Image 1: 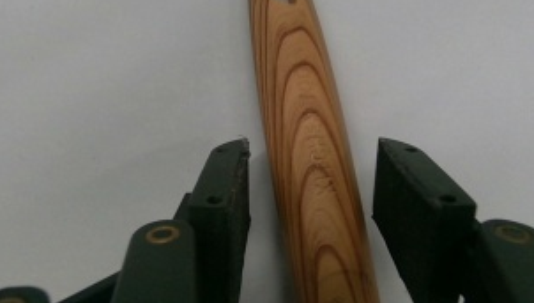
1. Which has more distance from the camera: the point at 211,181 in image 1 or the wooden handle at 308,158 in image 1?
the wooden handle at 308,158 in image 1
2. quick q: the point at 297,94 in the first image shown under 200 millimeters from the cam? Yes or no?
yes
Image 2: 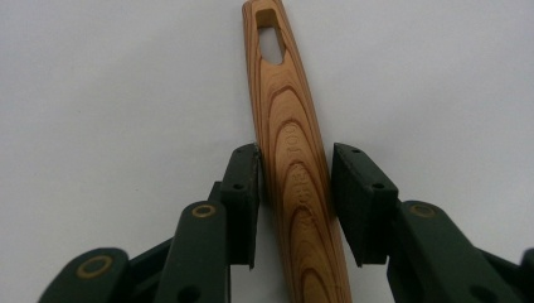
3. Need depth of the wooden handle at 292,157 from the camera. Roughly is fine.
86 millimeters
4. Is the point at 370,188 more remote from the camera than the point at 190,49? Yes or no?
no
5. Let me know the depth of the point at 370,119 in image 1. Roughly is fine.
121 millimeters
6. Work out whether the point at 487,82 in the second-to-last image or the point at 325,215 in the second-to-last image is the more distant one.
the point at 487,82 in the second-to-last image
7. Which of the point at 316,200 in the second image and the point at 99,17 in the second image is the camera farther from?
the point at 99,17 in the second image
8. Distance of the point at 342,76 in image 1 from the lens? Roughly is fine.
125 millimeters
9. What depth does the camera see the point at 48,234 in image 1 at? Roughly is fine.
113 millimeters
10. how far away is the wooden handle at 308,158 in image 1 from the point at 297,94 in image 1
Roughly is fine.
18 millimeters
